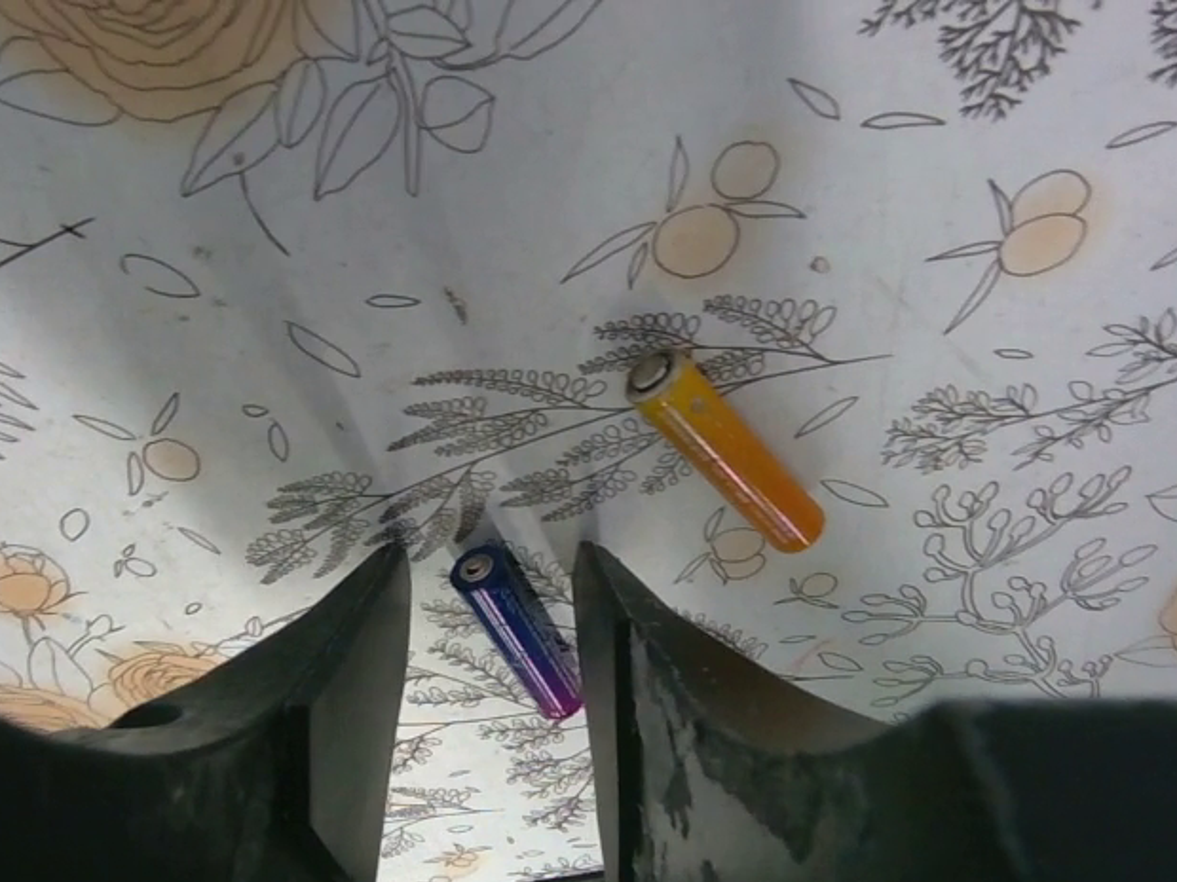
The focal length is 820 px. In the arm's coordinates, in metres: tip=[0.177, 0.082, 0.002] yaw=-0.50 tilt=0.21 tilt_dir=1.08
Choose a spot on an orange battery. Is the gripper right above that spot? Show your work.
Orange battery: pixel (674, 397)
Spot straight below the gripper: (491, 565)
Offset right in the picture ≈ 0.028 m
Offset up in the picture ≈ 0.041 m
Picture right, in the arm's axes = (cos(yaw), sin(yaw)) = (cos(-0.50), sin(-0.50)) = (0.878, -0.479)
Picture up, in the arm's axes = (-sin(yaw), cos(yaw)) = (0.479, 0.878)
Move = offset right × picture right + offset up × picture up = 0.028 × (0.878, -0.479) + 0.041 × (0.479, 0.878) = (0.044, 0.023) m
Target = tip + move = (0.177, 0.082) + (0.044, 0.023) = (0.221, 0.105) m
Distance to move = √(0.044² + 0.023²) = 0.050 m
Lined up (within 0.02 m)? 0.050 ≥ 0.02, so no
